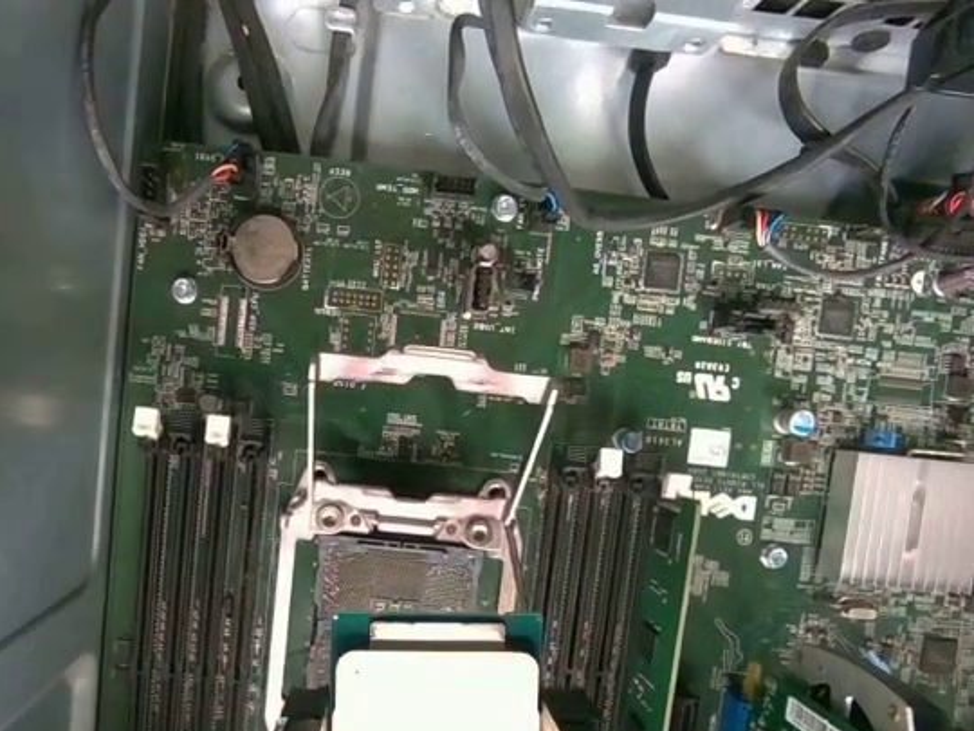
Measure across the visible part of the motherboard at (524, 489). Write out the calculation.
True span ≈ 26.7 cm
Endpoints: (118, 462), (960, 519)
Apparent span = √((960 - 118)² + (519 - 462)²) = 844 px
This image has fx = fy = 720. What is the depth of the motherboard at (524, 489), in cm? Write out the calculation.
Depth = focal length · true span / apparent span = 720 · 26.7 / 844 = 22.8 cm
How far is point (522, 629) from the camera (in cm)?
15.0
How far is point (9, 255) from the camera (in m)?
0.151
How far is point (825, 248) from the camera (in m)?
0.226
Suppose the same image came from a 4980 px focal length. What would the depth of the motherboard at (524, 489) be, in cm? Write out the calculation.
Depth = focal length · true span / apparent span = 4980 · 26.7 / 844 = 157.5 cm
